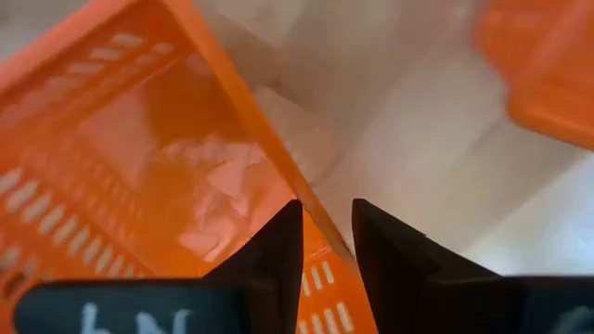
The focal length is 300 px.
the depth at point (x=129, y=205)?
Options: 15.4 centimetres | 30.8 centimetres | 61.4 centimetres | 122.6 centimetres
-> 15.4 centimetres
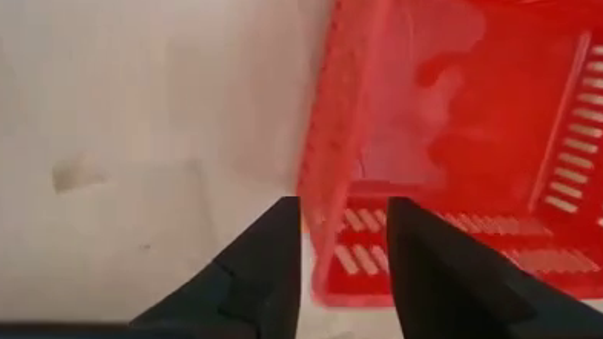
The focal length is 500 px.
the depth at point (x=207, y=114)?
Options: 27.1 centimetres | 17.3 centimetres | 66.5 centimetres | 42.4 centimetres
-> 17.3 centimetres
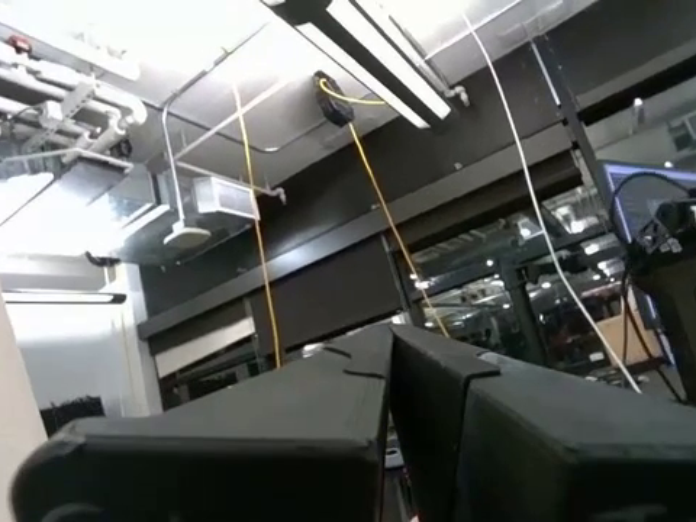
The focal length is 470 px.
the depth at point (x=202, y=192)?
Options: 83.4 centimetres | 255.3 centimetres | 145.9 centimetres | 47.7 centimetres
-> 255.3 centimetres
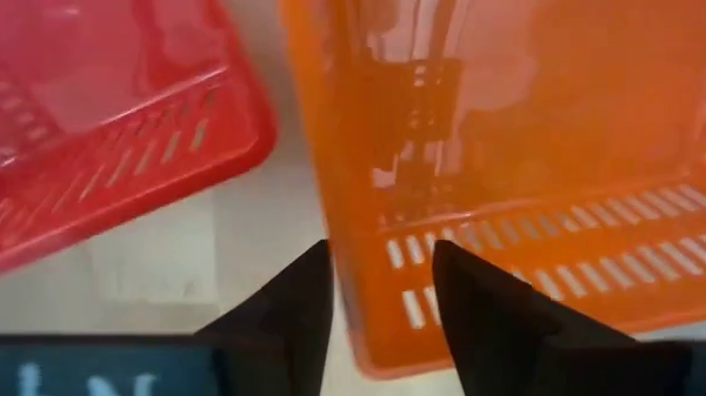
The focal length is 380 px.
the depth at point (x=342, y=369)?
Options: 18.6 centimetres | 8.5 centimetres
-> 18.6 centimetres
